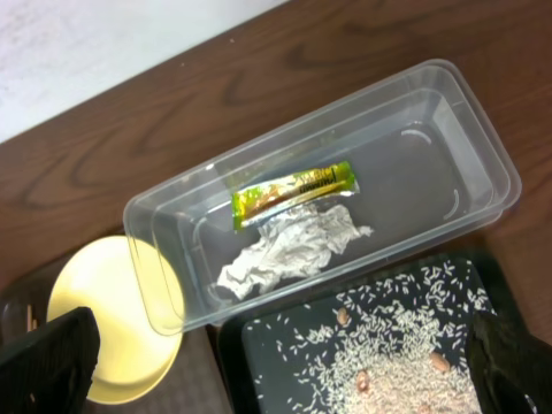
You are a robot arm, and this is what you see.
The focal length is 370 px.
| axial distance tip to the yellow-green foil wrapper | 11.6 in |
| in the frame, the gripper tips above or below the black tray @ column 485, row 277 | below |
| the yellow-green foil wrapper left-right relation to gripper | left |
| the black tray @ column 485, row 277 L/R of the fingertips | right |
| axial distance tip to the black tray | 8.6 in |
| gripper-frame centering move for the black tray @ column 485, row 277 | 7.6 in right and 5.3 in down |
